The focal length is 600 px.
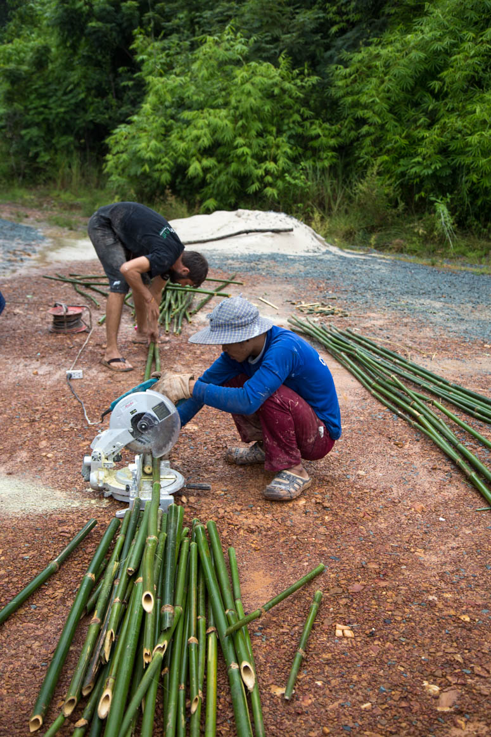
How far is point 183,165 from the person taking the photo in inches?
460

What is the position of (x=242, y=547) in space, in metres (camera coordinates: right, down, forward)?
(-0.01, 0.74, 2.48)

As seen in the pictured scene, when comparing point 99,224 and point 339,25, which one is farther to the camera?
point 339,25

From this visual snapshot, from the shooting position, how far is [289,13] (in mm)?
12875

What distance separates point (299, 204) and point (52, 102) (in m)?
9.03

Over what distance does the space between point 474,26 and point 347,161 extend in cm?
303

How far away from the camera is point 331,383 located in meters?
2.87

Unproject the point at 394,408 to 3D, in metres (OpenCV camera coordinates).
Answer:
(0.95, 0.25, 3.83)

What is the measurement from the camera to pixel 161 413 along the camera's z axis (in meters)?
2.49

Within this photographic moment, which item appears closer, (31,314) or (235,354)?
(235,354)

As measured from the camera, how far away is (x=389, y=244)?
9.94 m

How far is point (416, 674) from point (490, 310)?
16.9ft

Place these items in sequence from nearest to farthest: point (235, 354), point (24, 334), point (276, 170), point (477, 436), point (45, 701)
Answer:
1. point (45, 701)
2. point (235, 354)
3. point (477, 436)
4. point (24, 334)
5. point (276, 170)

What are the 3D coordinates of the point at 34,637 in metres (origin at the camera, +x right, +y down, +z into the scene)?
(-0.69, 0.89, 1.98)

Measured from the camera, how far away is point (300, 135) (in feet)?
39.6

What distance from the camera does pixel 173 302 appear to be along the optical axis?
5.65 meters

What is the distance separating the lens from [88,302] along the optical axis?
613cm

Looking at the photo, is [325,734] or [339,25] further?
[339,25]

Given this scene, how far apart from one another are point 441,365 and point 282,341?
2.43m

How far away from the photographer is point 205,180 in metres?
11.8

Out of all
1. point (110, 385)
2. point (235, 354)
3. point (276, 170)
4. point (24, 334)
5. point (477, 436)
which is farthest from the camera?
point (276, 170)

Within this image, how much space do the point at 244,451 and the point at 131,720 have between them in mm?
1743

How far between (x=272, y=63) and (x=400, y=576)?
12775 millimetres
